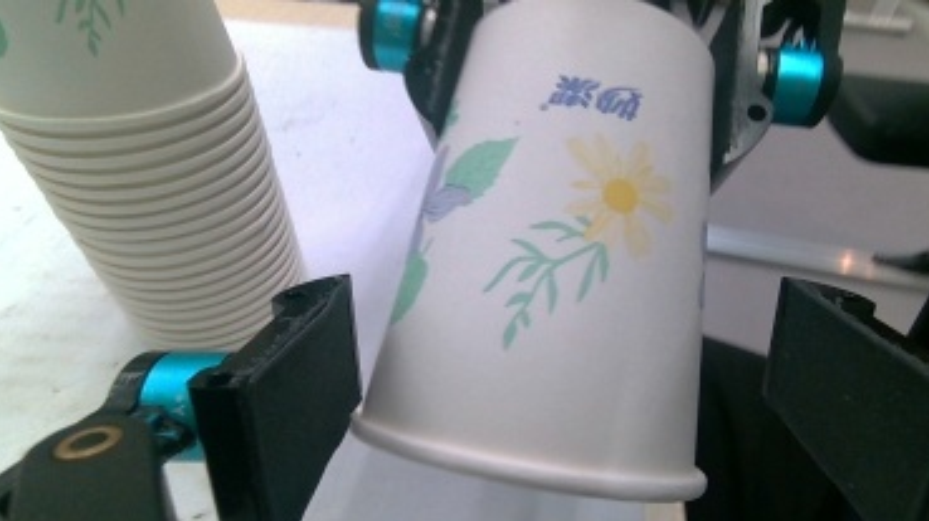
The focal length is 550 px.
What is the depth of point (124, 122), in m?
0.151
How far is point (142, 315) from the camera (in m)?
0.203
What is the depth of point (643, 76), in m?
0.097
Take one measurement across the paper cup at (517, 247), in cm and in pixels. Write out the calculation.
Physical size ~ 5.2 cm
Opposite edges: (415, 246), (702, 251)
Size in pixels = sqrt((702 - 415)**2 + (251 - 246)**2) = 287 px
